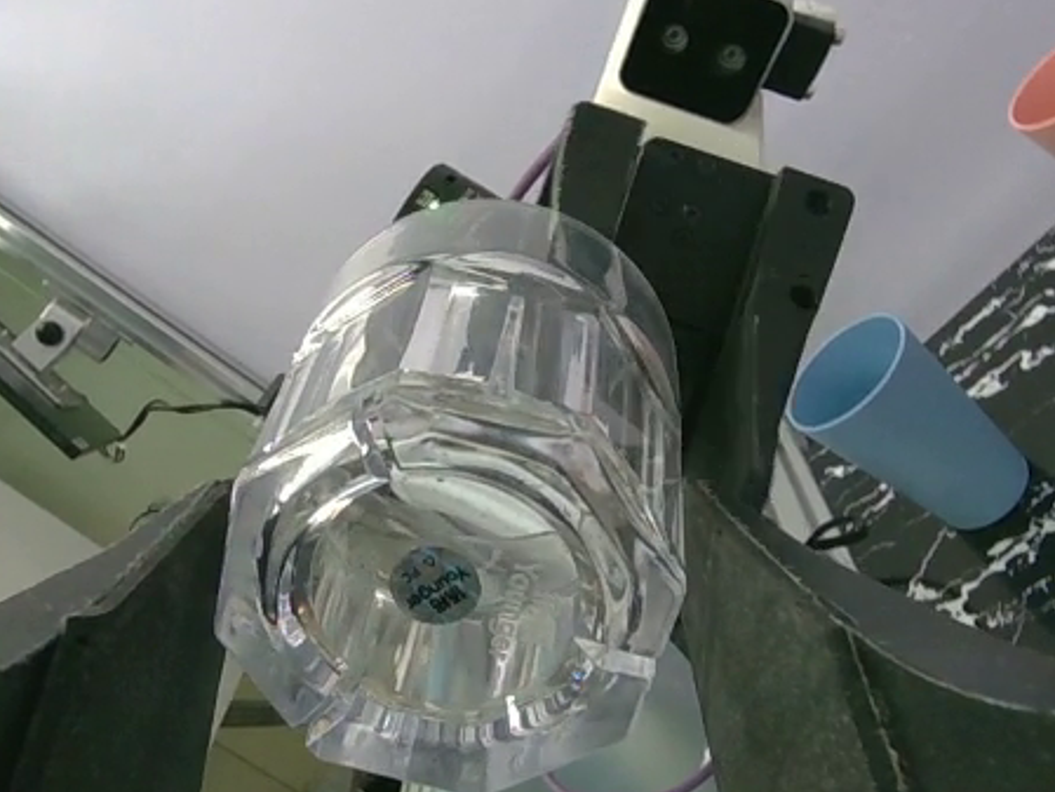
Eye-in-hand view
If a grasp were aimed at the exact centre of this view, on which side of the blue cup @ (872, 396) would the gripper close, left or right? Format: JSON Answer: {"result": "left"}
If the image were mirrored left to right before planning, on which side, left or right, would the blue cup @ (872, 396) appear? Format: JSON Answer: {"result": "left"}
